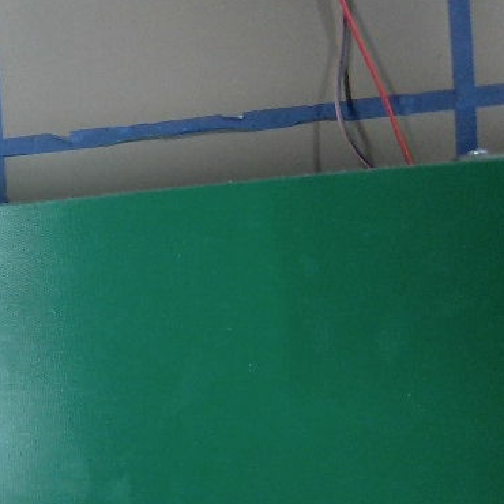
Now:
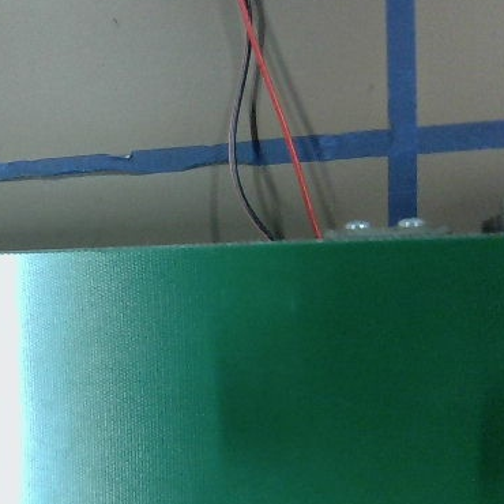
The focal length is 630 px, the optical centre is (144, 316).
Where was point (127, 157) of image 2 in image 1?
[240, 117]
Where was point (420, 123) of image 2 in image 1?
[477, 83]
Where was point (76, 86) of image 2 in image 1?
[191, 59]
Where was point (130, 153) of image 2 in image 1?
[242, 114]
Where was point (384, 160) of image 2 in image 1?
[451, 112]
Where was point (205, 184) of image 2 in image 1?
[308, 137]
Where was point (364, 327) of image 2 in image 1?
[495, 224]
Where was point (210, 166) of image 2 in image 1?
[313, 122]
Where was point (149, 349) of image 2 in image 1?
[327, 255]
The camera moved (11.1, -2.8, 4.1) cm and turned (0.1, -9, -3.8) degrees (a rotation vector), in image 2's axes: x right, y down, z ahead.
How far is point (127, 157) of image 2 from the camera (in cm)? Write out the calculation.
Match in image 1: (240, 117)
Lens distortion: small
Corrected for the turn = (240, 117) rotated by (-0.1, 9, 3.8) degrees = (358, 121)
Parallax in x = 358 - 127 = 231 px
Pixels from centre = 358 - 144 = 214 px
Depth = (focal length * move right - pixels from centre * move ahead) / parallax = (630 * 11.1 - 214 * 4.1) / 231 = (6993 - 877.4) / 231 = 6115.6 / 231 = 26.5 cm
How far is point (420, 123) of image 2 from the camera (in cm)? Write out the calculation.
Match in image 1: (477, 83)
Lens distortion: small
Corrected for the turn = (477, 83) rotated by (-0.1, 9, 3.8) degrees = (633, 88)
Parallax in x = 633 - 420 = 213 px
Pixels from centre = 633 - 144 = 489 px
Depth = (focal length * move right - pixels from centre * move ahead) / parallax = (630 * 11.1 - 489 * 4.1) / 213 = (6993 - 2004.9) / 213 = 4988.1 / 213 = 23.4 cm
